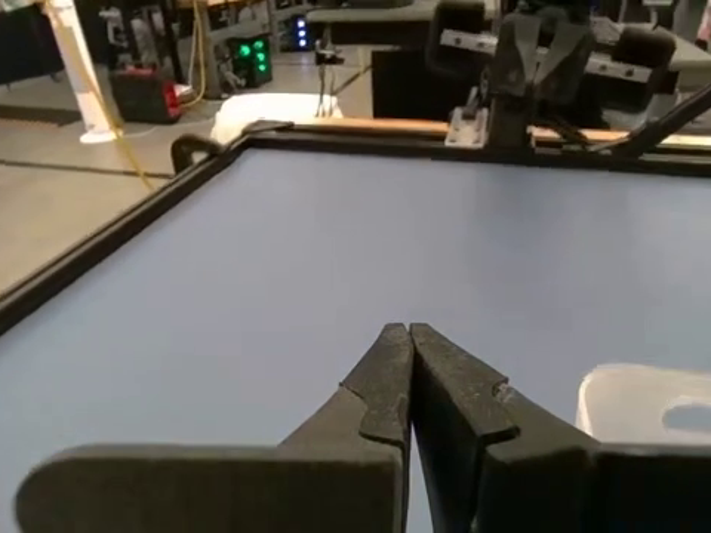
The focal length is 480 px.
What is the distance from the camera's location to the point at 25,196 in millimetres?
2725

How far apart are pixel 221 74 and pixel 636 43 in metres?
4.486

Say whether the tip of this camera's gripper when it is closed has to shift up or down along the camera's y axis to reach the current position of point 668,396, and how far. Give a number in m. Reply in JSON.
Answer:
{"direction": "down", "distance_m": 0.033}

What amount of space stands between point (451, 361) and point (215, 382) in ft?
0.840

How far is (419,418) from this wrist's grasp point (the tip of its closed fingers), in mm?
19

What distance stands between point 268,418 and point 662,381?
0.203 metres

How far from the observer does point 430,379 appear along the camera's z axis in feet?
0.277

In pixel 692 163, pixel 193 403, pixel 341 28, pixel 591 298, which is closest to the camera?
pixel 193 403

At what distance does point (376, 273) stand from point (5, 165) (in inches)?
145.01

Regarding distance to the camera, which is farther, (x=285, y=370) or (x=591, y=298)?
(x=591, y=298)

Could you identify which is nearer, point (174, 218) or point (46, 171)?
point (174, 218)

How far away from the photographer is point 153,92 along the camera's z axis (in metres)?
3.774

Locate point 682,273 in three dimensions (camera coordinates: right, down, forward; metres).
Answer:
(0.274, 0.006, 0.395)

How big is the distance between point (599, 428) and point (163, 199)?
48.3cm

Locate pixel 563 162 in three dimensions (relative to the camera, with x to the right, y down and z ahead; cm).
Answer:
(26.4, -13.2, 60.4)

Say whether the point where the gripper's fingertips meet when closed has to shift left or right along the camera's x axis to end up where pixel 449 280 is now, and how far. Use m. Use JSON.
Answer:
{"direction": "right", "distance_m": 0.066}

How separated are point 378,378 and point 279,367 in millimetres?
251

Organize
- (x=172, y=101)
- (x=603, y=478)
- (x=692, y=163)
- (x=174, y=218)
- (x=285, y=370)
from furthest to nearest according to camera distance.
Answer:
1. (x=172, y=101)
2. (x=692, y=163)
3. (x=174, y=218)
4. (x=285, y=370)
5. (x=603, y=478)

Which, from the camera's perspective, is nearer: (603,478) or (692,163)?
(603,478)

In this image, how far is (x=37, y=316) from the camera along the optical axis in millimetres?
375

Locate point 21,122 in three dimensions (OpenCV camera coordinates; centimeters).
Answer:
(-283.2, -122.4, 409.4)

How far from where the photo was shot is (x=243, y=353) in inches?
13.07

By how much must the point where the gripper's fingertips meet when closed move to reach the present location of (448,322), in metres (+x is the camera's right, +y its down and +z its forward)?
(0.056, 0.021, 0.244)

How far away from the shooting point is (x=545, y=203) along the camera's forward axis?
519 millimetres

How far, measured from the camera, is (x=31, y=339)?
0.351 m

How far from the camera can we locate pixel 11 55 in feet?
14.972

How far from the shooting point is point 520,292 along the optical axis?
0.381 meters
